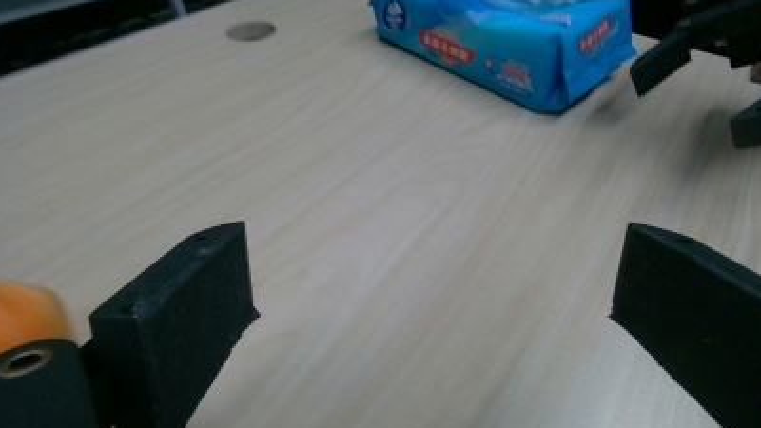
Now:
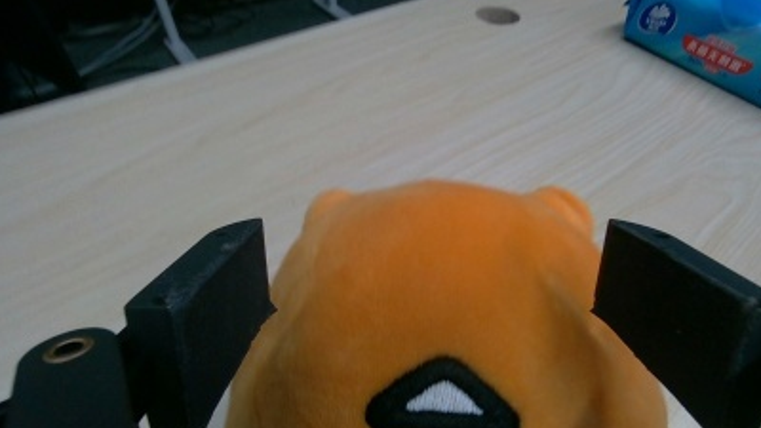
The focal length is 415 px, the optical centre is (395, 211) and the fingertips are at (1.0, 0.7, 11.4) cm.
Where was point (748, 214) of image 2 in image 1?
[453, 215]
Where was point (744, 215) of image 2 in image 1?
[448, 219]
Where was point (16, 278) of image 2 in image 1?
out of view
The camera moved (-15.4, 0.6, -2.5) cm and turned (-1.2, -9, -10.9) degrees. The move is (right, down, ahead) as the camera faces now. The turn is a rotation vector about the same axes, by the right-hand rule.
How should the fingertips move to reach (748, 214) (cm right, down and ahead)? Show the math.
Same point in image 1: (453, 215)
Lens distortion: small
Corrected for the turn = (453, 215) rotated by (1.2, 9, 10.9) degrees = (520, 224)
Parallax in x = 520 - 748 = -228 px
Pixels from centre = 520 - 395 = 125 px
Depth = (focal length · move right - pixels from centre · move ahead) / parallax = (415 · (-15.4) - 125 · (-2.5)) / (-228) = (-6391 - (-312.5)) / (-228) = -6078.5 / (-228) = 26.7 cm
Right of the camera ≈ 23.0 cm
Down from the camera ≈ 0.2 cm
From the fingertips = (right, down, depth) - fingertips = (23.0, 0.2, 26.7) - (1.0, 0.7, 11.4) = (22.0, -0.5, 15.3) cm
Between the fingers? no
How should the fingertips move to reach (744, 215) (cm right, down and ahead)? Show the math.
Same point in image 1: (448, 219)
Lens distortion: small
Corrected for the turn = (448, 219) rotated by (1.2, 9, 10.9) degrees = (514, 227)
Parallax in x = 514 - 744 = -230 px
Pixels from centre = 514 - 395 = 119 px
Depth = (focal length · move right - pixels from centre · move ahead) / parallax = (415 · (-15.4) - 119 · (-2.5)) / (-230) = (-6391 - (-297.5)) / (-230) = -6093.5 / (-230) = 26.5 cm
Right of the camera ≈ 22.6 cm
Down from the camera ≈ 0.3 cm
From the fingertips = (right, down, depth) - fingertips = (22.6, 0.3, 26.5) - (1.0, 0.7, 11.4) = (21.6, -0.4, 15.1) cm
Between the fingers? no
